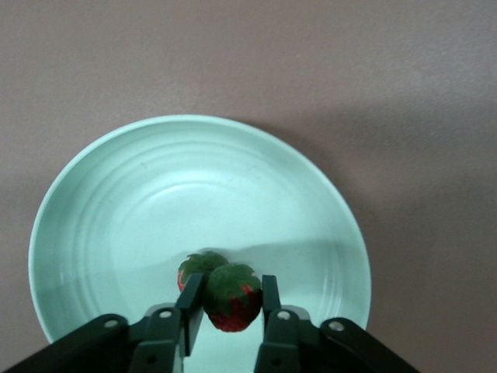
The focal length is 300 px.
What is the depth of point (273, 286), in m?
0.148
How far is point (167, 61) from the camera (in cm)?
17.4
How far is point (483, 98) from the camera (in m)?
0.166
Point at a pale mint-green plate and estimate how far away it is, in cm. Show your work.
Position in the image: (166, 188)
Edge pixels: (32, 231), (352, 217)
Size in the image = sqrt((352 - 32)^2 + (231 - 217)^2) = 320 px
Physical size: about 17.8 cm
Depth = focal length * physical size / size in the image = 300 * 17.8 / 320 = 16.7 cm
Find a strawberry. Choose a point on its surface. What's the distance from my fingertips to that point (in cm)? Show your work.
Where the fingertips would meet: at (232, 303), depth: about 16.4 cm
Strawberry: at (231, 291), depth: about 13.8 cm
Forward = object depth - fingertip depth = 13.8 - 16.4 = -2.6 cm
Right of the fingertips: about 0.2 cm
Down from the fingertips: about -1.5 cm
Straight-line distance = sqrt(forward^2 + right^2 + down^2) = sqrt((-2.6)^2 + 0.2^2 + (-1.5)^2) = 3.0 cm
